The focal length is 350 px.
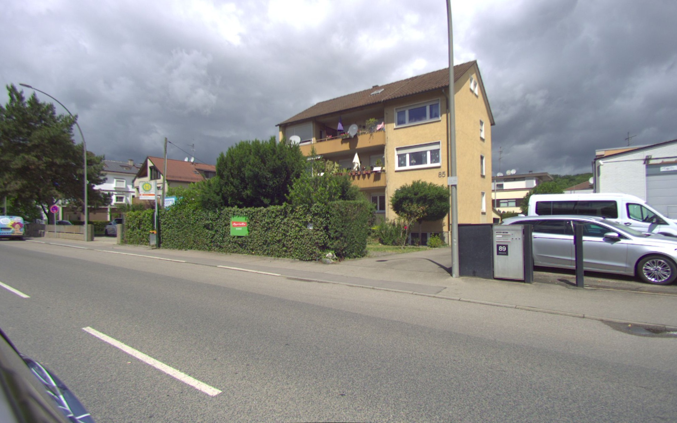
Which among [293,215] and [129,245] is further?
[129,245]

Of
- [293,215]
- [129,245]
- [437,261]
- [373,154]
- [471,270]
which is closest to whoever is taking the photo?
[471,270]

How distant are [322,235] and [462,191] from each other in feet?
44.5

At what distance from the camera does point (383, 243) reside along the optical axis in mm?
21606

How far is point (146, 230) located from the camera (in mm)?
19310

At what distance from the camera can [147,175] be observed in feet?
162

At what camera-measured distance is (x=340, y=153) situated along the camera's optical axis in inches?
1060

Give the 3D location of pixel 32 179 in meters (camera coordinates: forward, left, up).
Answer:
(34.64, 29.59, 2.93)

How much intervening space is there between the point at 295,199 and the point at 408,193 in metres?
8.96

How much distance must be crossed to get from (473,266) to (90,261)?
12889 millimetres

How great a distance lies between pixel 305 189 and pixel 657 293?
931 cm

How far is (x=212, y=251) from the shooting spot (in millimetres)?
15473

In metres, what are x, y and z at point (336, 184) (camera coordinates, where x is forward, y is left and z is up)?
(12.43, -0.11, 0.89)

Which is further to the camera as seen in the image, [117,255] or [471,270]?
[117,255]

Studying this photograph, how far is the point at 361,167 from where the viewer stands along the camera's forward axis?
86.6ft

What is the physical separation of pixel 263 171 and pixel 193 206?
4.87 metres

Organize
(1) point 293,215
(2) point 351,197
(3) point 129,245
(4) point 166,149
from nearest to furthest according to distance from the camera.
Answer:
(1) point 293,215
(2) point 351,197
(3) point 129,245
(4) point 166,149

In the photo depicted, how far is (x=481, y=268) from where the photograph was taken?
855 cm

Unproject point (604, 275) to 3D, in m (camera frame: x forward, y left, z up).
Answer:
(8.41, -6.48, -1.51)

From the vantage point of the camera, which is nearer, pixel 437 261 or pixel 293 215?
pixel 437 261

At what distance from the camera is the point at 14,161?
28381 millimetres

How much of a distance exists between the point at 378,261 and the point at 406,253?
379 centimetres

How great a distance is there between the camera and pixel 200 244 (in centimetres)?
1613
